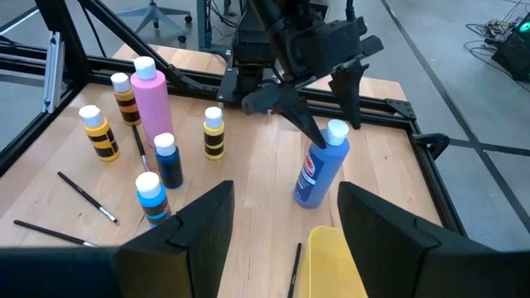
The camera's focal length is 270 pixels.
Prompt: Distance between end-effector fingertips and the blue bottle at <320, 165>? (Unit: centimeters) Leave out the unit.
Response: 25.7

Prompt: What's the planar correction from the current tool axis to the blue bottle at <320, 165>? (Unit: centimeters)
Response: 6.4 right, 9.4 down

